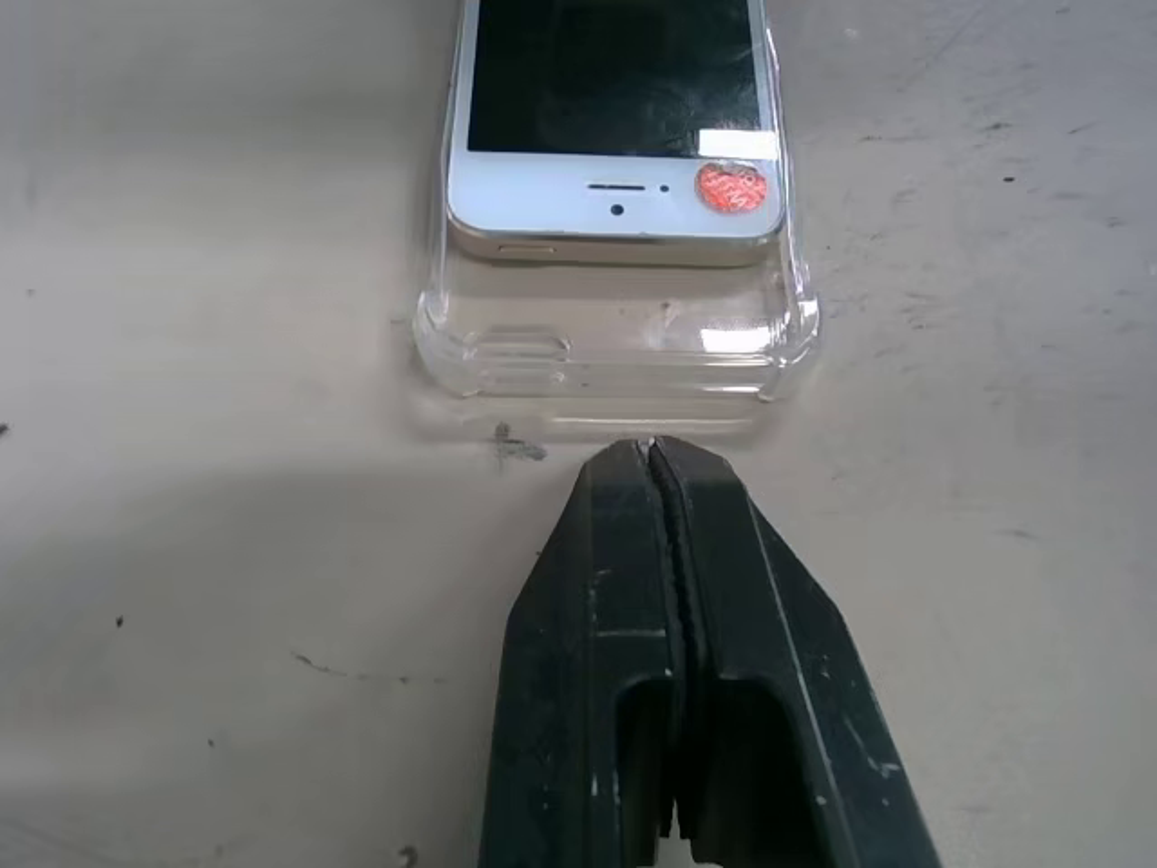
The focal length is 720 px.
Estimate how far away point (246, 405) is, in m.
0.108
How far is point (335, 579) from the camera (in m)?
0.096
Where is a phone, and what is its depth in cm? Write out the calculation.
Position in the image: (617, 122)
Edges: (451, 132), (778, 132)
Apparent size = 778 - 451 = 327 px
Actual size ≈ 5.6 cm
Distance = focal length * actual size / apparent size = 720 * 5.6 / 327 = 12.3 cm
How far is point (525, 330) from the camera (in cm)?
11.0
